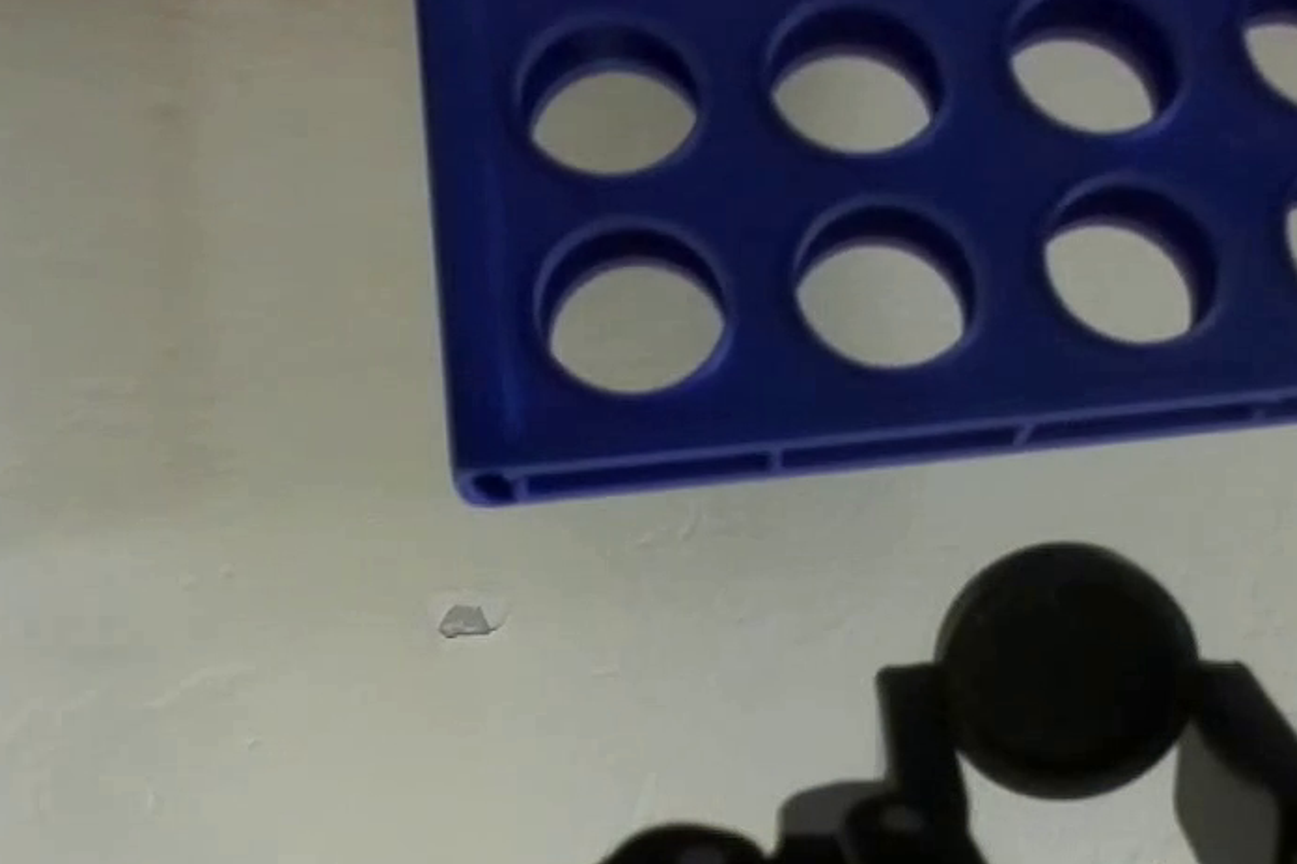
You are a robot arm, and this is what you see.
Prompt: Looking at the black disc, how wide is it, in centimeters?
Response: 3.0 centimetres

